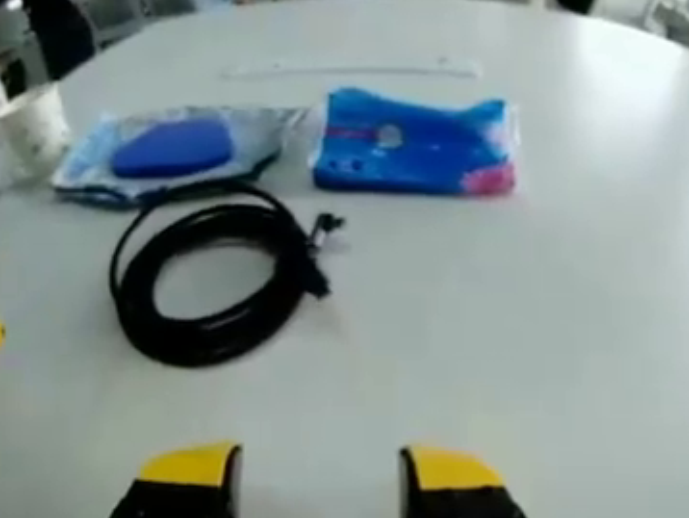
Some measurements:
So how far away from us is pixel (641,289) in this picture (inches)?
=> 7.4 inches.
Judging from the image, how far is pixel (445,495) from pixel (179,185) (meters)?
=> 0.244 meters.
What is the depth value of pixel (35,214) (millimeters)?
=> 275 millimeters.
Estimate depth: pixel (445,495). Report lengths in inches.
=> 2.9 inches.
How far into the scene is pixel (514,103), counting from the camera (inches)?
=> 13.8 inches.
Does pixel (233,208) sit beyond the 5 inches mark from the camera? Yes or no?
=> Yes.
